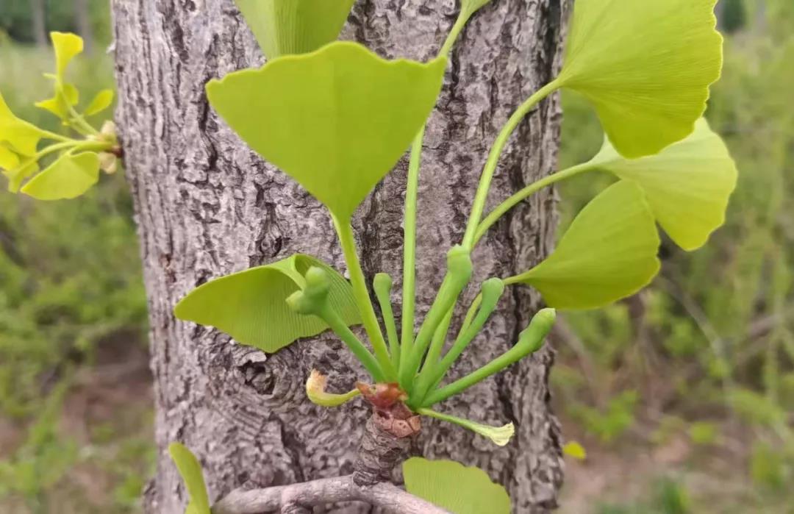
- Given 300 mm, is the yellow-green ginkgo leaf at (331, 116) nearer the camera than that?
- Yes
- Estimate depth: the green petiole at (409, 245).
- Around 182 mm
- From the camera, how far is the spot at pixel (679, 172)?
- Around 208 mm
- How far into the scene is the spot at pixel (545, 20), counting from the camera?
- Around 222 mm
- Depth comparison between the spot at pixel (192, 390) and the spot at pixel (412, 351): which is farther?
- The spot at pixel (192, 390)
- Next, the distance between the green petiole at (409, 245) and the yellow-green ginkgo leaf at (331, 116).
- Around 47 mm
